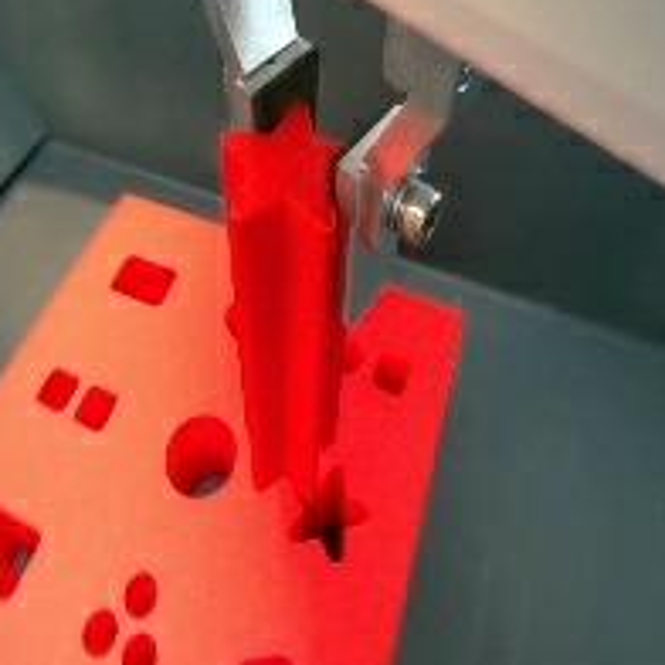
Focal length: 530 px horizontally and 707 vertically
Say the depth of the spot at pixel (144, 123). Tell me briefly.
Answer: Around 16.2 inches.
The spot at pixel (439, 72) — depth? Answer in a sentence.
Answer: I'd estimate 3.9 inches.
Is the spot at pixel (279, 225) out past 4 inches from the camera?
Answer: yes
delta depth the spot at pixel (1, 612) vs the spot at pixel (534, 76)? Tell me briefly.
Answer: 5.7 inches.
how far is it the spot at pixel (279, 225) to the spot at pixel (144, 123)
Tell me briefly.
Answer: About 13.2 inches apart.
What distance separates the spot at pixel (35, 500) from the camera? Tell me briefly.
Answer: Depth: 9.5 inches.
